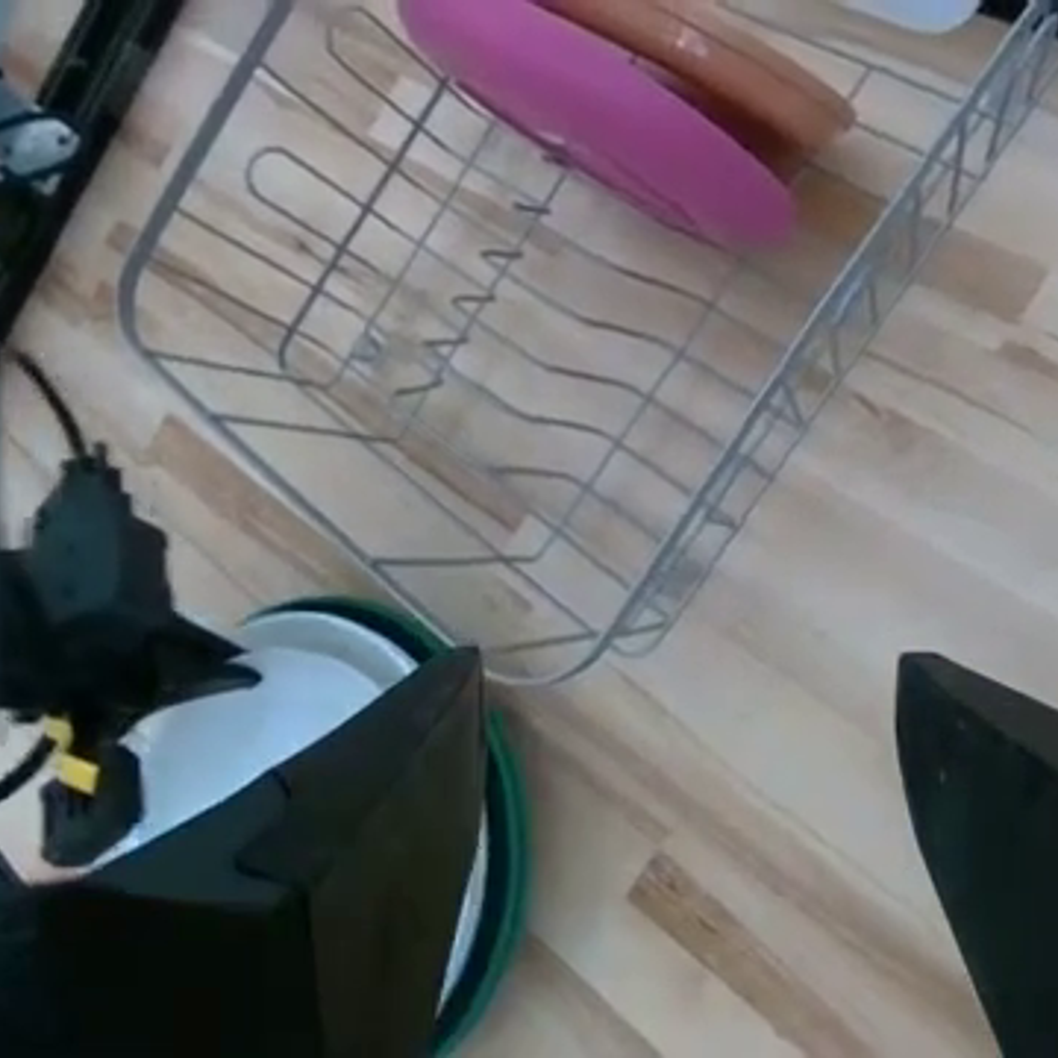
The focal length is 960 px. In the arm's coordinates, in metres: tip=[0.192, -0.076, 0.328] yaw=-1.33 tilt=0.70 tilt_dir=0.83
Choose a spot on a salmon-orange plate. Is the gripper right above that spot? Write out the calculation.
Salmon-orange plate: pixel (730, 72)
Spot straight below the gripper: (961, 719)
Gap right in the picture: about -0.051 m
Gap up in the picture: about 0.229 m
Picture right, in the arm's axes = (cos(yaw), sin(yaw)) = (cos(-1.33), sin(-1.33)) = (0.238, -0.971)
Picture up, in the arm's axes = (-sin(yaw), cos(yaw)) = (0.971, 0.238)
Move = gap right * picture right + gap up * picture up = -0.051 * (0.238, -0.971) + 0.229 * (0.971, 0.238) = (0.210, 0.104) m
Target = tip + move = (0.192, -0.076) + (0.210, 0.104) = (0.402, 0.028) m
Distance to move = sqrt(0.210^2 + 0.104^2) = 0.234 m
Lined up (within 0.02 m)? 0.234 >= 0.02, so no
